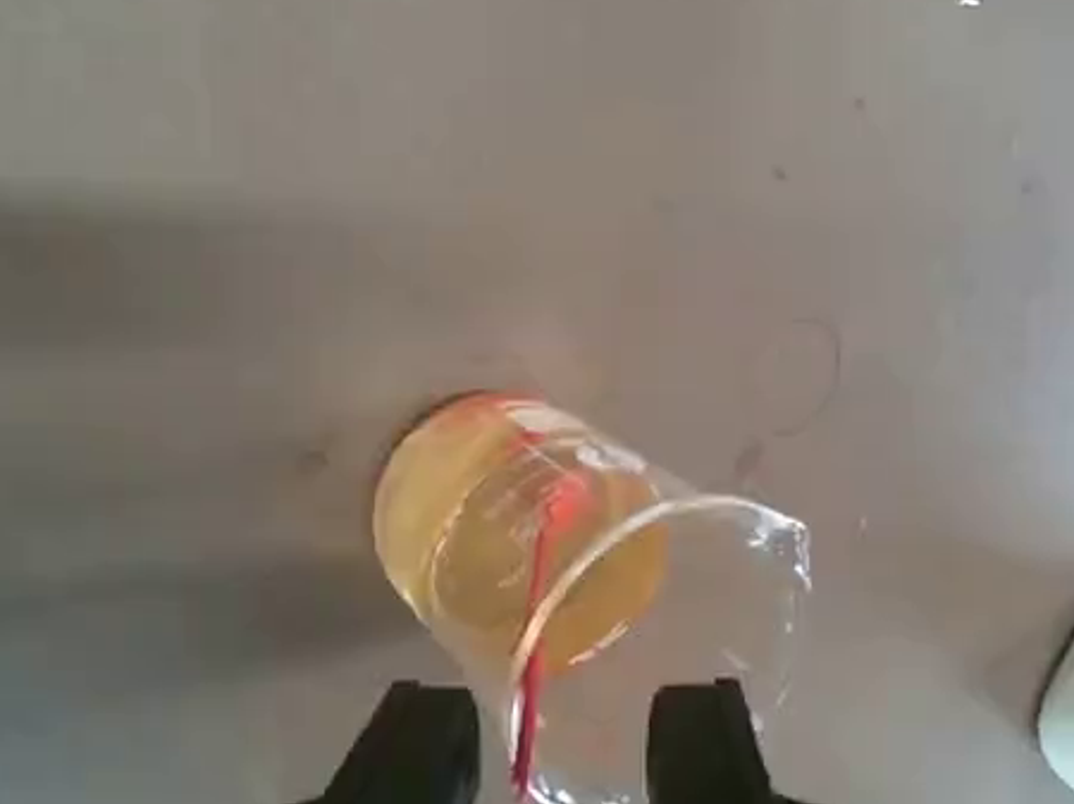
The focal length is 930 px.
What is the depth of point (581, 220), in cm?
25.8
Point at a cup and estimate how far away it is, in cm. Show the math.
Pixel: (528, 588)
Edges: (508, 744), (641, 459)
Size in the image = sqrt((641 - 508)^2 + (744 - 459)^2) = 315 px
Physical size: about 7.0 cm
Distance from the camera = focal length * physical size / size in the image = 930 * 7.0 / 315 = 20.7 cm
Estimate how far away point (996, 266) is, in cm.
35.8
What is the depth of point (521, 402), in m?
0.252
